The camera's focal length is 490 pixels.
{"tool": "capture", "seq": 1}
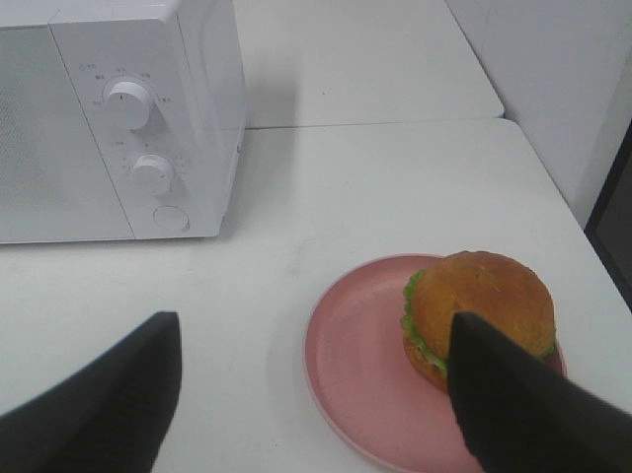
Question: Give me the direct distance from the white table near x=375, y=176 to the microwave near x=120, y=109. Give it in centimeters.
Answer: About 32.5 cm

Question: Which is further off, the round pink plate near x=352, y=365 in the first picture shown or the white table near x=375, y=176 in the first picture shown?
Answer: The white table

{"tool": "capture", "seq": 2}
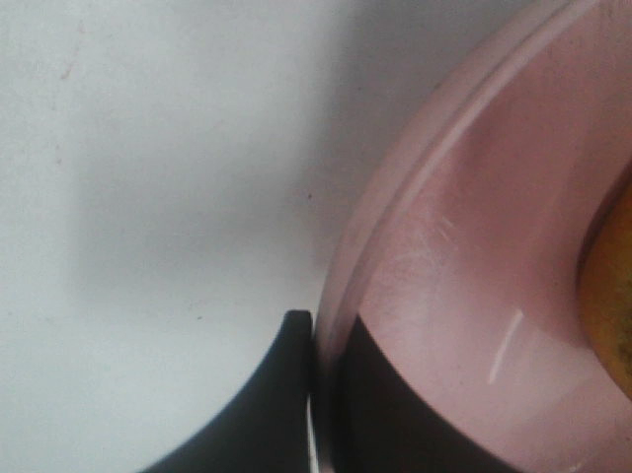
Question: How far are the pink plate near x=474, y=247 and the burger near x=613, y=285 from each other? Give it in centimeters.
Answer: About 3.9 cm

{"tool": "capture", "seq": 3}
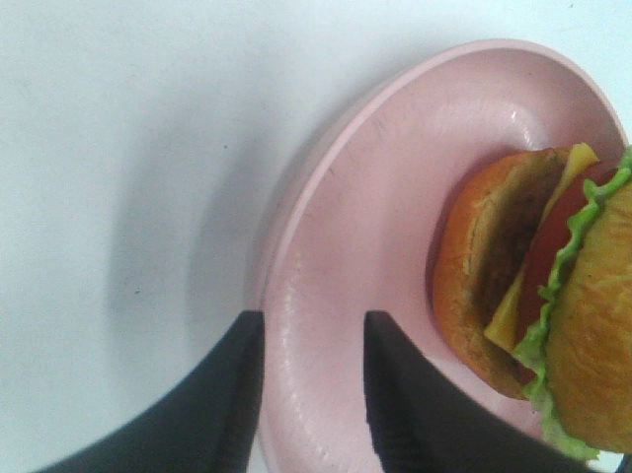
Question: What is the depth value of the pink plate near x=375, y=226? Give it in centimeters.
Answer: About 18.5 cm

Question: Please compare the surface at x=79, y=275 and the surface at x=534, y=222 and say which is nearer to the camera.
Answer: The surface at x=79, y=275

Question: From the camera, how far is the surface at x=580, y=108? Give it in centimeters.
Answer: About 22.6 cm

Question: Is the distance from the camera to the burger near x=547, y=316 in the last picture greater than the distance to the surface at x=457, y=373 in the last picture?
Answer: No

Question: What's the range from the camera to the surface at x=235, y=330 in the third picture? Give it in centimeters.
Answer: About 10.3 cm

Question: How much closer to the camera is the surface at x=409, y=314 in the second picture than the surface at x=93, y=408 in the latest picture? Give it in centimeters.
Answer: 3.0 cm

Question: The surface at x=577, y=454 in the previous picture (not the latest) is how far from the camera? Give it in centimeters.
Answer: About 14.8 cm

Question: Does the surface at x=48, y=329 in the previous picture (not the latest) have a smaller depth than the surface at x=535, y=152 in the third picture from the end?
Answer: Yes

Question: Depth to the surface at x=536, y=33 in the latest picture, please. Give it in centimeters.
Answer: About 24.1 cm

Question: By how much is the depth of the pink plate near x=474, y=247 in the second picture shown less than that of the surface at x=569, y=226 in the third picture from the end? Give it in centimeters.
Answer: 43.0 cm

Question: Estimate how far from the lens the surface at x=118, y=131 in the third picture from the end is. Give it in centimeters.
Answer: About 45.1 cm

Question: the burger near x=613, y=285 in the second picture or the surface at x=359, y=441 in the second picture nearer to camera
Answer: The surface at x=359, y=441 in the second picture

